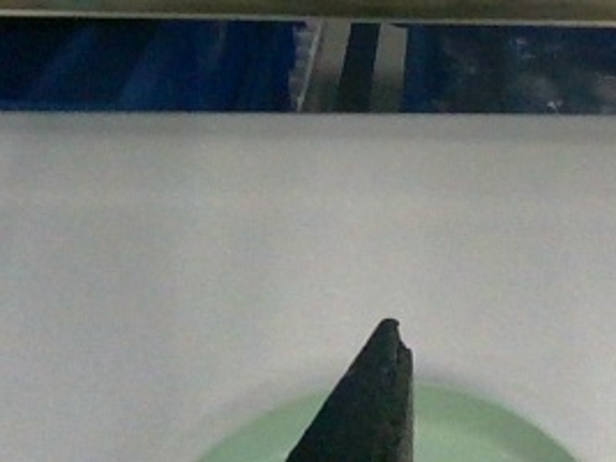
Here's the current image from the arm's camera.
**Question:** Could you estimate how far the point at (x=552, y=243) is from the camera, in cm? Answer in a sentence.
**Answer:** Relative to the camera, the point at (x=552, y=243) sits at a depth of 41.9 cm.

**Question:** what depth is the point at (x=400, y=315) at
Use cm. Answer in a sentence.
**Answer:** The camera sees the point at (x=400, y=315) at a depth of 40.4 cm.

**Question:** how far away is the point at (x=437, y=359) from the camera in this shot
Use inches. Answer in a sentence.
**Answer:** The estimated depth of the point at (x=437, y=359) from the camera is 15.3 in.

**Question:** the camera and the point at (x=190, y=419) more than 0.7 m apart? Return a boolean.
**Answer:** false

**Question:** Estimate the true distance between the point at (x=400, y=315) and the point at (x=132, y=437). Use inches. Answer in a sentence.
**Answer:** Measured in 3D, the distance from the point at (x=400, y=315) to the point at (x=132, y=437) is 4.6 in.

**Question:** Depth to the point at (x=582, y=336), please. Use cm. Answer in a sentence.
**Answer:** The depth of the point at (x=582, y=336) is 38.8 cm.

